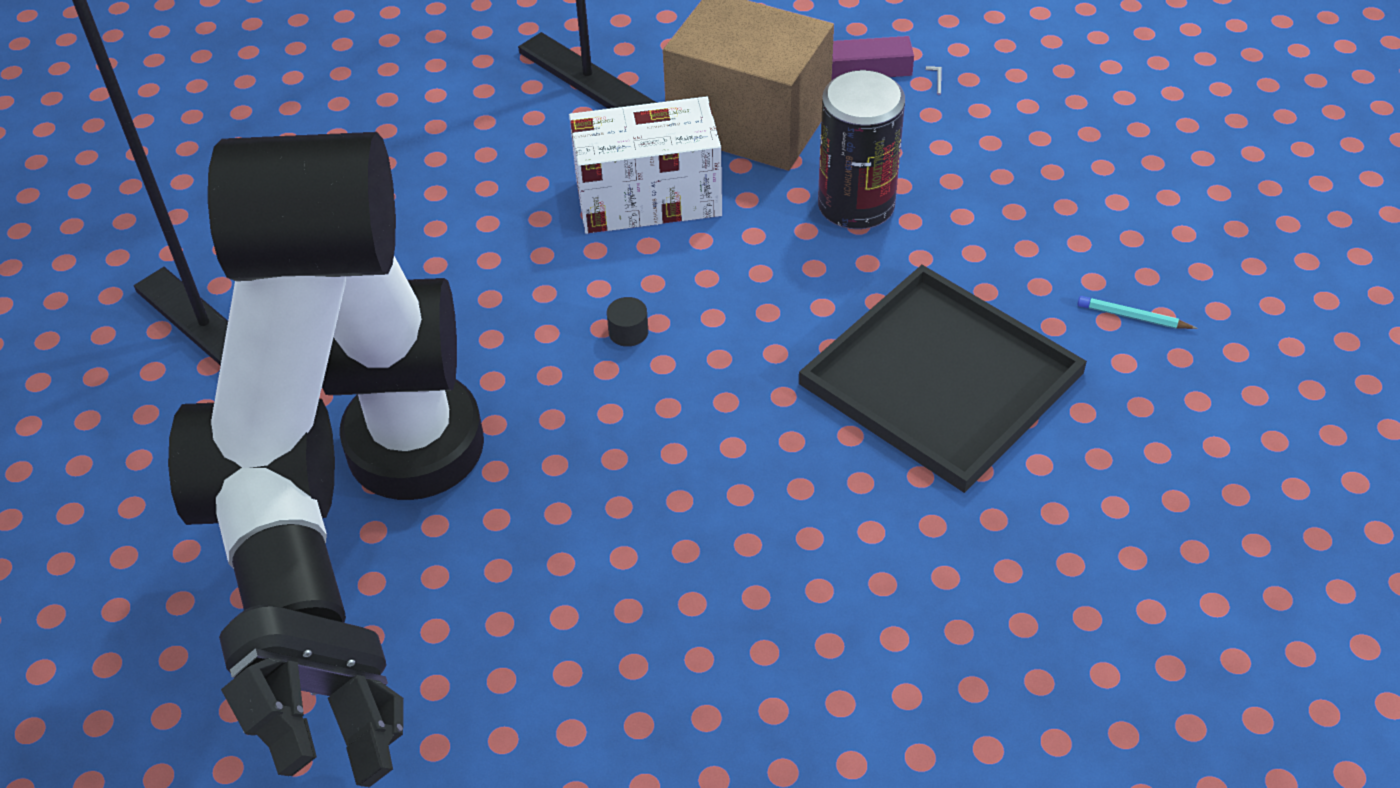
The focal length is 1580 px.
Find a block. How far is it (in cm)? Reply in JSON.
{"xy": [873, 56], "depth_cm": 144.9}
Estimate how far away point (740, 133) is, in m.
1.382
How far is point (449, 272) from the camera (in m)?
1.318
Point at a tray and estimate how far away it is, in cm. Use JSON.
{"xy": [942, 376], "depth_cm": 122.8}
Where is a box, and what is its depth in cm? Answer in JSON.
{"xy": [647, 164], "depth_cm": 129.6}
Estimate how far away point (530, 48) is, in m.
1.490
